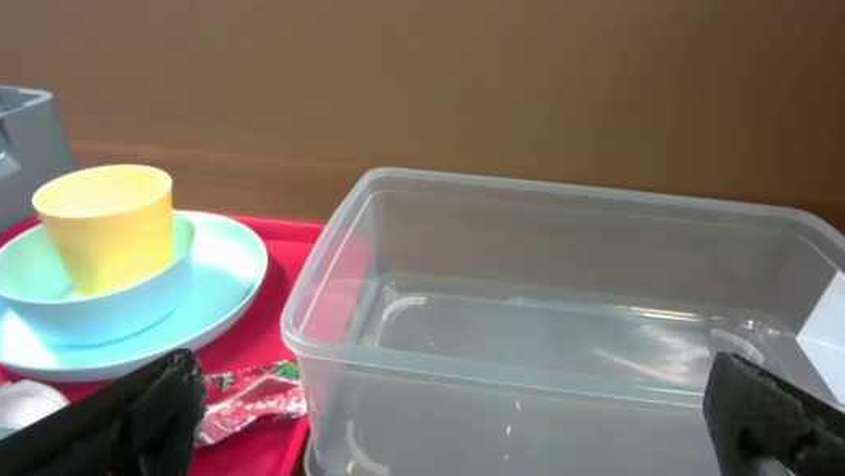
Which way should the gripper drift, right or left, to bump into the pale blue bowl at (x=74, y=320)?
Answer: left
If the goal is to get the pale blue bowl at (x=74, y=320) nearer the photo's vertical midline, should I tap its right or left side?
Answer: left
